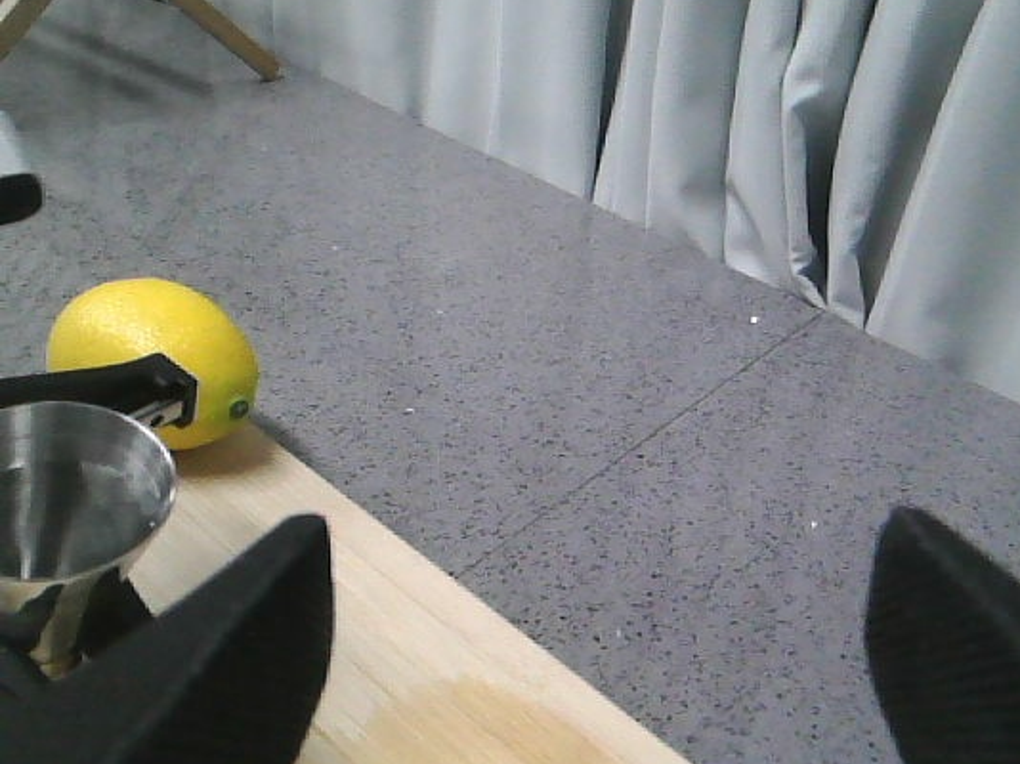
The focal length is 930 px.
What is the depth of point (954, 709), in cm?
9.3
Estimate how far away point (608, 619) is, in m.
0.37
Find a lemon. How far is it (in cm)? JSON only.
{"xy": [134, 318], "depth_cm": 35.5}
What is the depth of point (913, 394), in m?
0.54
